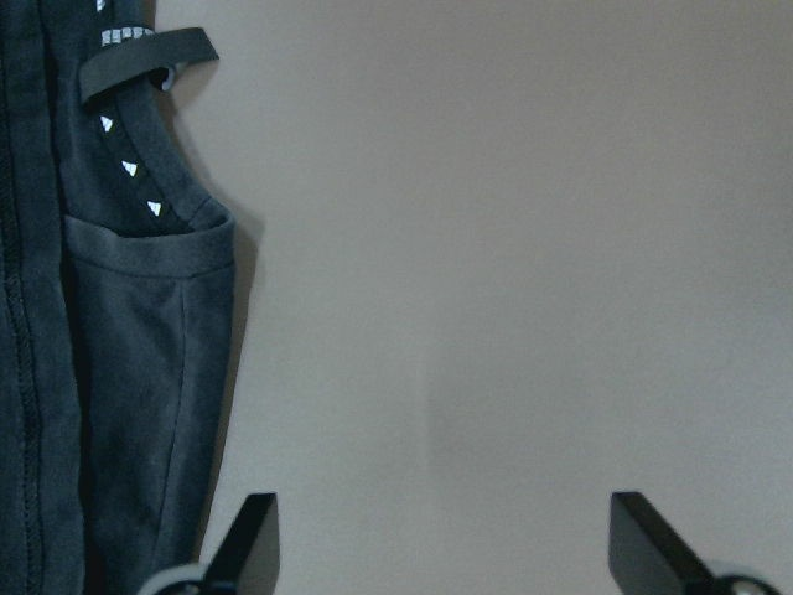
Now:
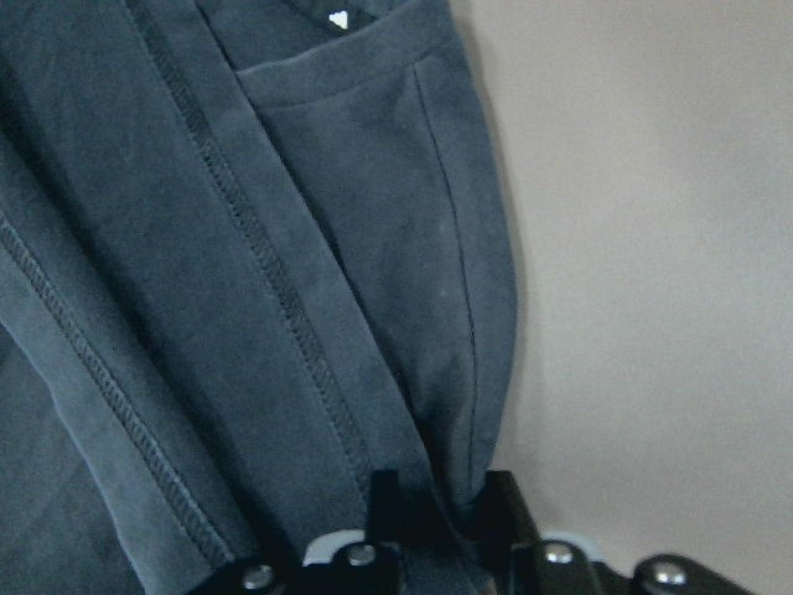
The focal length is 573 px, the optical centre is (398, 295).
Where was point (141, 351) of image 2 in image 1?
out of view
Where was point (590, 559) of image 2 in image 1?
on the gripper
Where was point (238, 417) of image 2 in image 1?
out of view
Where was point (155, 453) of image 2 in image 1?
out of view
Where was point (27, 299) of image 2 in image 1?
out of view
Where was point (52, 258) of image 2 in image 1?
out of view
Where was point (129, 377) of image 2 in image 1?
out of view
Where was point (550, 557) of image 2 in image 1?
on the gripper
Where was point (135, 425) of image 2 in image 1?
out of view
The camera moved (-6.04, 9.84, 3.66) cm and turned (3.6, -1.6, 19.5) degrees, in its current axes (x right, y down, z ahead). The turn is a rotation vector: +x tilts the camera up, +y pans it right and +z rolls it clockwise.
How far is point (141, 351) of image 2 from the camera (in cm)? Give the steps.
Same point in image 1: out of view, so can't triangulate
Estimated depth ≈ 16.6 cm
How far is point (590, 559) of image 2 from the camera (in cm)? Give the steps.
Same point in image 1: it moves with the camera, so can't triangulate
Estimated depth ≈ 10.6 cm
